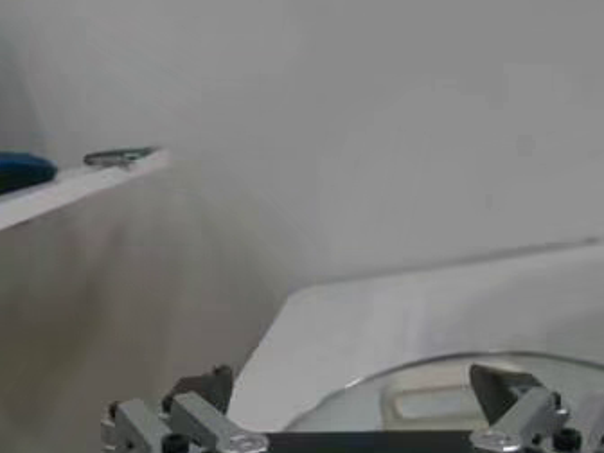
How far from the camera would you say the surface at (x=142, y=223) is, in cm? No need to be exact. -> About 81cm
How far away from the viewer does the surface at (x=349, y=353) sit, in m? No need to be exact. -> About 0.54m
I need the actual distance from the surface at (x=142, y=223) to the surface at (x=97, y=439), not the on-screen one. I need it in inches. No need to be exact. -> About 15in
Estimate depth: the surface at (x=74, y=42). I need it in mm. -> About 763mm
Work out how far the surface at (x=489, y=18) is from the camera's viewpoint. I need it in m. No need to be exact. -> About 0.63m
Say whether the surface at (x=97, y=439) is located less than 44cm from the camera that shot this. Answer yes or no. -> No
